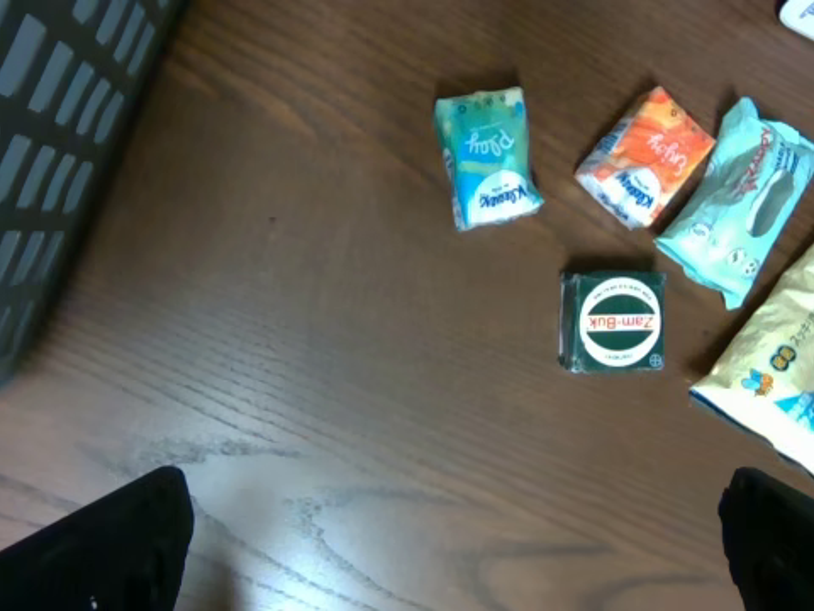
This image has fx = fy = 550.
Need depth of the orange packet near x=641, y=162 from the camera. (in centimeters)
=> The camera is 33.1 centimeters from the orange packet near x=641, y=162.
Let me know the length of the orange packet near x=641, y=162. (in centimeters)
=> Approximately 7.5 centimeters.
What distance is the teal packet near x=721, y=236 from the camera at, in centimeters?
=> Somewhere near 34.0 centimeters.
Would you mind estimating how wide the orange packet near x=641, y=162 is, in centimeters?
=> Around 5.3 centimeters, I'd say.
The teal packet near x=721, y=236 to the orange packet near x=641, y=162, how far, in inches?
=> 2.7 inches or so.
